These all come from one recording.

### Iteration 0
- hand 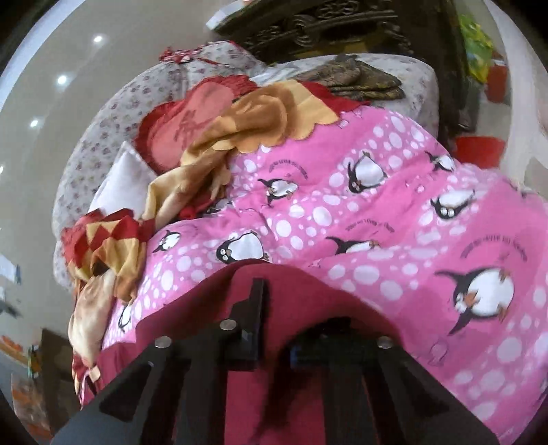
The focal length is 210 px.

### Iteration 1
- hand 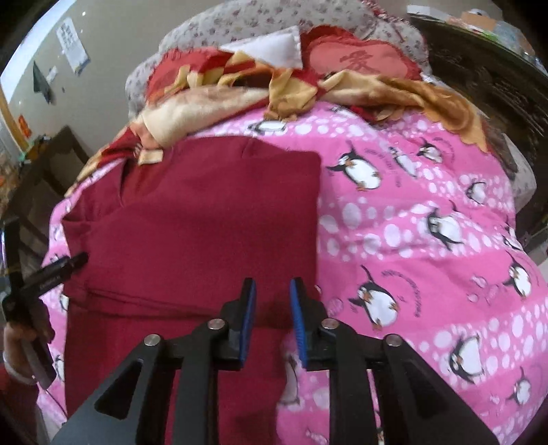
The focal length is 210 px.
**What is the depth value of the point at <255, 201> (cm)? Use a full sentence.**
The camera is separated from the point at <255, 201> by 16.0 cm.

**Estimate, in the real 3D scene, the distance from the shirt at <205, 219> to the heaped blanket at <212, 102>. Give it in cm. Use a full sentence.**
distance from the shirt at <205, 219> to the heaped blanket at <212, 102> is roughly 20.4 cm

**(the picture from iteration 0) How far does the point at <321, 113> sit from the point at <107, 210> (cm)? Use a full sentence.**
The distance from the point at <107, 210> to the point at <321, 113> is 66.1 cm.

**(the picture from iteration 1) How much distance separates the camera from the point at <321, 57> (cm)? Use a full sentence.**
The range from the camera to the point at <321, 57> is 50.7 cm.

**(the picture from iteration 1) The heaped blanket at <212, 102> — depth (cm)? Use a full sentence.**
The camera is separated from the heaped blanket at <212, 102> by 26.2 cm.

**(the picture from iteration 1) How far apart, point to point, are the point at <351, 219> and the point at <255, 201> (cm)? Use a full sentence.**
The distance separating the point at <351, 219> and the point at <255, 201> is roughly 9.2 cm.

